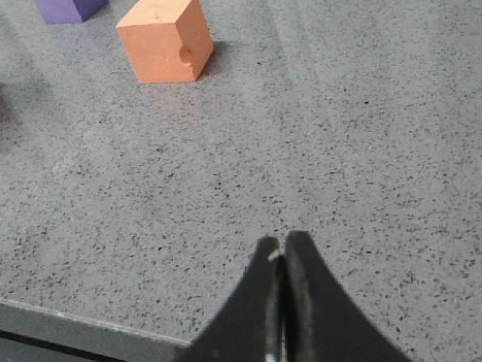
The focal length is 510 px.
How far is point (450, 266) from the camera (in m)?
0.276
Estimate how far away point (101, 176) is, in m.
0.392
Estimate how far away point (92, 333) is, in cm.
29.7
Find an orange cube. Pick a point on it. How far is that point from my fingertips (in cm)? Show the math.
Where the fingertips would meet: pixel (295, 273), depth ~ 11.7 cm
Orange cube: pixel (165, 33), depth ~ 45.0 cm
Forward = object depth - fingertip depth = 45.0 - 11.7 = 33.3 cm
Right of the fingertips ~ -10.6 cm
Down from the fingertips ~ -12.1 cm
Total distance = sqrt(forward**2 + right**2 + down**2) = sqrt(33.3**2 + (-10.6)**2 + (-12.1)**2) = 37.0 cm
